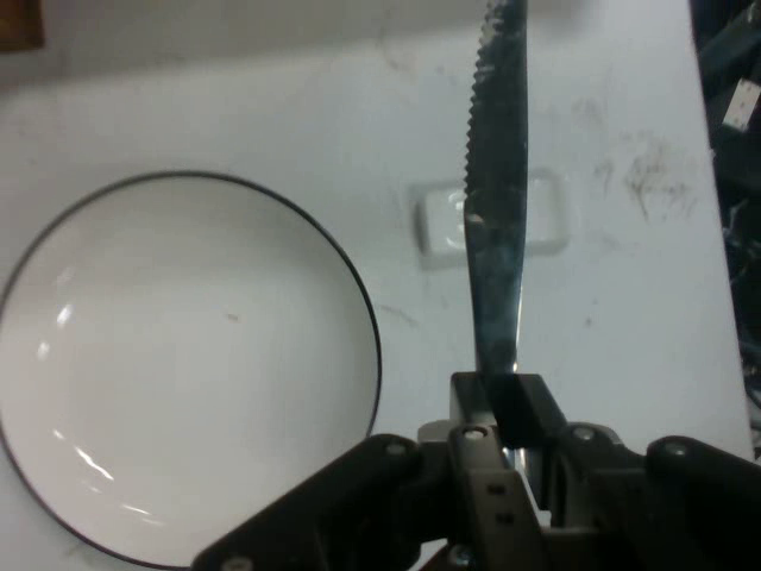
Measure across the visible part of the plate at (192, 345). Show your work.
Real size ≈ 18.1 cm
Edge pixels: (17, 468), (332, 239)
Size in the image = √((332 - 17)² + (468 - 239)²) = 389 px
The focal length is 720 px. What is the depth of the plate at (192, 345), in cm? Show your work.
Depth = focal length · real size / size in the image = 720 · 18.1 / 389 = 33.5 cm
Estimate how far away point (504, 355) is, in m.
0.180
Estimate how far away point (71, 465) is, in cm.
34.4
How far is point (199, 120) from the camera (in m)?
0.362
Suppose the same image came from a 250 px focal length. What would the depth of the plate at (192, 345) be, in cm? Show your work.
Depth = focal length · real size / size in the image = 250 · 18.1 / 389 = 11.6 cm
